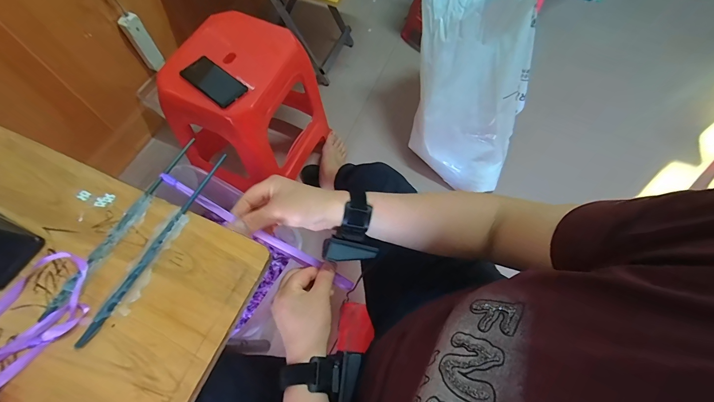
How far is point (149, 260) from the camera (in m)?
0.34
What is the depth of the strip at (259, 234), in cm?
41.8
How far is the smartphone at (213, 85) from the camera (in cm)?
74.0
